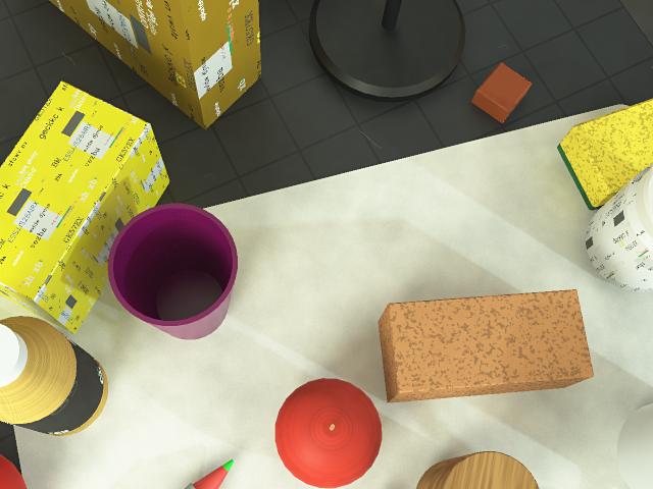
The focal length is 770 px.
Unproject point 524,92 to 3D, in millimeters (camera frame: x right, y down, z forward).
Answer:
(149, -114, 578)

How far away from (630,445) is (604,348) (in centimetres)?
7.0

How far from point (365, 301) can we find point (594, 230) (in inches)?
6.61

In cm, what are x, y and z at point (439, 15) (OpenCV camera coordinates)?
(8.7, -17.7, 59.5)

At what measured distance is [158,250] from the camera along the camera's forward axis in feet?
1.612

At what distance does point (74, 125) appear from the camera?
1.530ft

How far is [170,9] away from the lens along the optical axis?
442 mm

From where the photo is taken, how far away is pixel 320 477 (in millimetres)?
452

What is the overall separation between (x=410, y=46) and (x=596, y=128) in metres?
0.150

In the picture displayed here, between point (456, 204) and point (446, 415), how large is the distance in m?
0.153

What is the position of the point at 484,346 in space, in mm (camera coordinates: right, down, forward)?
(98, 64, 478)

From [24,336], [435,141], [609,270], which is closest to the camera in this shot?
[24,336]

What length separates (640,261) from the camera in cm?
50.0

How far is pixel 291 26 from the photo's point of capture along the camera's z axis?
605 millimetres

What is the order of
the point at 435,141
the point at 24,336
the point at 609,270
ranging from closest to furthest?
the point at 24,336 < the point at 609,270 < the point at 435,141

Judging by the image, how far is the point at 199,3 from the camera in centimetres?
44.3

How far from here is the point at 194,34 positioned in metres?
0.462

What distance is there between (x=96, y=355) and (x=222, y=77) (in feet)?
0.682

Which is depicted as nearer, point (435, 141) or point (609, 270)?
point (609, 270)

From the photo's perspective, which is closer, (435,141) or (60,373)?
(60,373)

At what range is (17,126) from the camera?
565 mm

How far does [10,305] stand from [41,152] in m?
0.123
